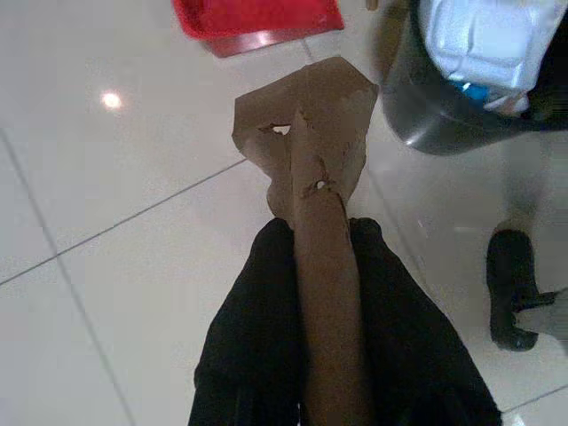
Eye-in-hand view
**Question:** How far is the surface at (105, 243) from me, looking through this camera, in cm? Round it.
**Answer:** Its depth is about 64 centimetres.

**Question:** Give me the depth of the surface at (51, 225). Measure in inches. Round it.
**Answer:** 26 inches from the camera.

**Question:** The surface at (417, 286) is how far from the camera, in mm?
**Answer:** Its depth is about 71 millimetres.

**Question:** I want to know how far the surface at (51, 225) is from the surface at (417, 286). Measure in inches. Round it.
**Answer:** 29 inches or so.

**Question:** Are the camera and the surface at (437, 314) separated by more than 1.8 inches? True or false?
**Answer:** true

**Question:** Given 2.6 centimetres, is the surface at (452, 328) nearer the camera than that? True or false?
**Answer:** false

